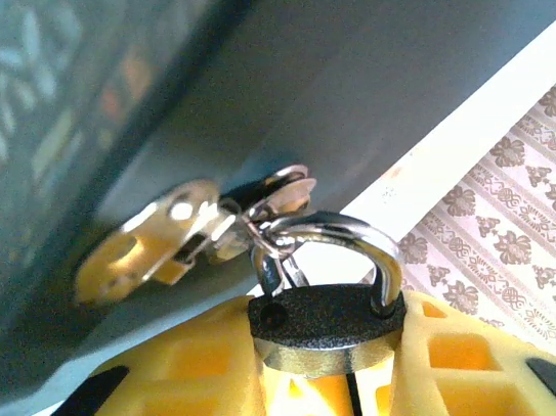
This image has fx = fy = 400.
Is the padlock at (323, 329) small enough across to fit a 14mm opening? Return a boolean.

False

